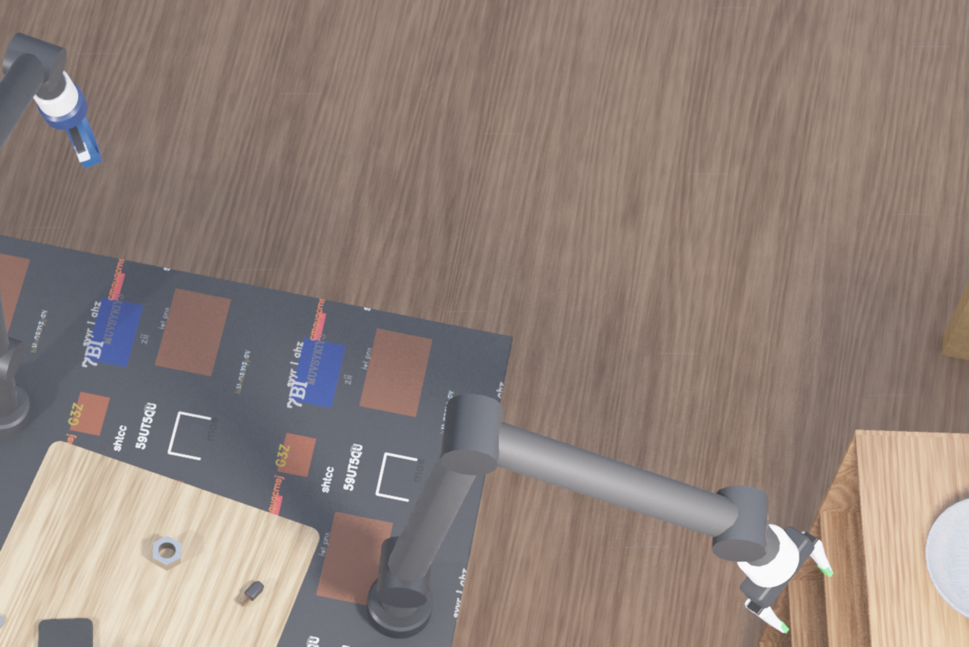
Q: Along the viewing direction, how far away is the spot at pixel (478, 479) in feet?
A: 12.7
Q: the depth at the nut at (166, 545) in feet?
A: 12.3
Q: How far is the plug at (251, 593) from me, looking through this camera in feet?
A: 12.2
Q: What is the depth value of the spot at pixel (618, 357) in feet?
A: 16.1
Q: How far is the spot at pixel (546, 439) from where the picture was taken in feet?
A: 10.8
